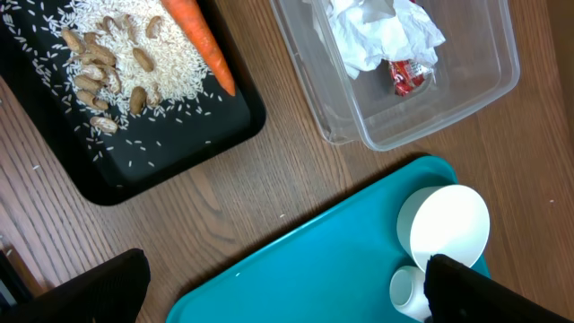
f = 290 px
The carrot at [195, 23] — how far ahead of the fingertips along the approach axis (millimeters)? Approx. 235 mm.
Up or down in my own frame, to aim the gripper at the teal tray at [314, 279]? For pointing at the teal tray at [314, 279], the required vertical shift in the gripper frame is down.
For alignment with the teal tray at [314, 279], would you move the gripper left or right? Right, as far as I can tell.
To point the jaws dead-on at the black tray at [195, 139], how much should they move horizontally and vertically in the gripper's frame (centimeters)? The alignment correction needed for the black tray at [195, 139] in the gripper's frame is 10.0 cm left and 4.5 cm down.
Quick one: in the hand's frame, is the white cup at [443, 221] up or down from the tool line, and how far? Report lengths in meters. The up/down move of the end effector in its own frame that lines it up with the white cup at [443, 221] is 0.171 m down.
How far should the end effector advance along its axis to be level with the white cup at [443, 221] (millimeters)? 246 mm in the pointing direction.
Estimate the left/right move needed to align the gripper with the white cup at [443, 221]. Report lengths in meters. Roughly 0.210 m right for the white cup at [443, 221].
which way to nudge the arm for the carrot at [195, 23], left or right Going by the photo, left.
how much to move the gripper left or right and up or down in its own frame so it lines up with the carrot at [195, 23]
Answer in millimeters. To line the gripper up with the carrot at [195, 23] in its own frame, it should move 87 mm left and 69 mm up.
